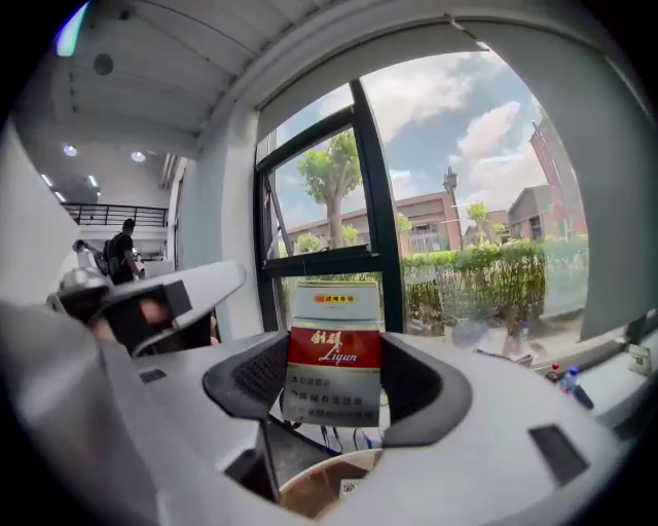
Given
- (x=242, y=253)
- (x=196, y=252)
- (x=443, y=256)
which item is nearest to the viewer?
(x=443, y=256)

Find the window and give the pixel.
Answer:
(411,176)

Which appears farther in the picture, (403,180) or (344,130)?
(344,130)

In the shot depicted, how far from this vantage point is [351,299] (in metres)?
0.105

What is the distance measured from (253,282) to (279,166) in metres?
0.864

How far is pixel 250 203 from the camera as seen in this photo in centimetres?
101.4

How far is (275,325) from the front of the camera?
3.553ft

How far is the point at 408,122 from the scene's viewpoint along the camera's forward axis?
0.518m

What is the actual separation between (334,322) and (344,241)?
694 mm

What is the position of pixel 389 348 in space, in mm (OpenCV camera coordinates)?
(36, 59, 90)

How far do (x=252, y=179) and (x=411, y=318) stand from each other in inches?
54.28

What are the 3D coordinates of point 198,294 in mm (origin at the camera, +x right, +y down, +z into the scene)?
(-86, 22, 79)

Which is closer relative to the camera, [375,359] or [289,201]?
[375,359]

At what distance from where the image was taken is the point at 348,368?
90mm

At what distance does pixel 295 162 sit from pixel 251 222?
52.0cm

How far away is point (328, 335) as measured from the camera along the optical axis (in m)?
0.098

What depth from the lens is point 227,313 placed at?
2.740ft

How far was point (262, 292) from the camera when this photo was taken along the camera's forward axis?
40.94 inches
